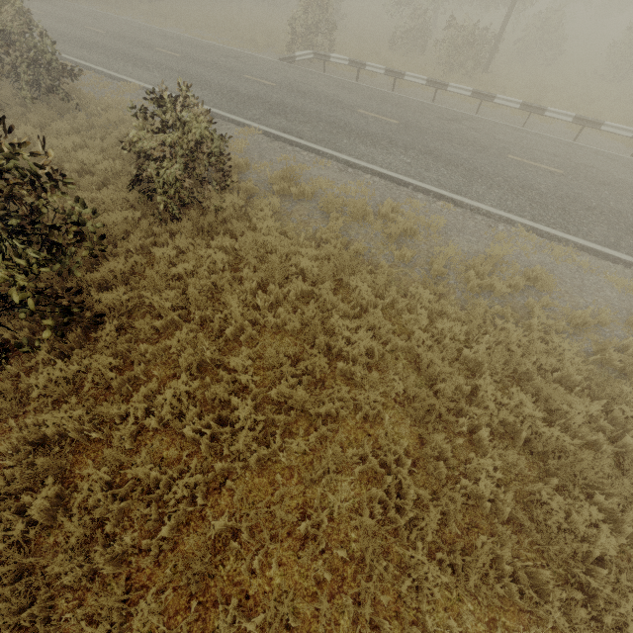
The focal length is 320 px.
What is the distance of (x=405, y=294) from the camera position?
22.8ft

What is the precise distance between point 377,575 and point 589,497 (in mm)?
3435

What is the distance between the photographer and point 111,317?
18.5 feet

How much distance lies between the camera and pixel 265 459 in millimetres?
4633

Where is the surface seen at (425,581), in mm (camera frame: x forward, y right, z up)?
(3738, 1291, -3125)

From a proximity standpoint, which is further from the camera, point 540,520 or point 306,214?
point 306,214

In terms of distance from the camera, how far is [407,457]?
15.7 ft

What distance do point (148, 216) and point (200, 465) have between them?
606 cm

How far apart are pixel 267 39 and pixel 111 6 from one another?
1368cm

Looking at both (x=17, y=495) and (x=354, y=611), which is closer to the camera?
(x=354, y=611)

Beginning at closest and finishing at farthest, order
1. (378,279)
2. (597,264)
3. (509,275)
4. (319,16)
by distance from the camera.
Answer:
(378,279)
(509,275)
(597,264)
(319,16)

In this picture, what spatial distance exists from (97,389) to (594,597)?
23.9 ft

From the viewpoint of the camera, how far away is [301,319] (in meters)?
5.57

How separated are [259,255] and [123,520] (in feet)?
17.0

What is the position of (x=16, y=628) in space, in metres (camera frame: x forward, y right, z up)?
(3.27, -3.10, -3.23)

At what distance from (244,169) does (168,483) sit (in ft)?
27.5

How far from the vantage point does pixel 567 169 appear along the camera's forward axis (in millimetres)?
10477

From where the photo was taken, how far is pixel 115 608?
133 inches

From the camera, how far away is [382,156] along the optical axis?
10281 mm

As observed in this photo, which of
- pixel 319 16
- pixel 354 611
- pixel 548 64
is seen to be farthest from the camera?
pixel 548 64

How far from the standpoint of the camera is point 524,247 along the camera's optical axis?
7910 mm

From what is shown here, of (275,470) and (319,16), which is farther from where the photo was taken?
(319,16)
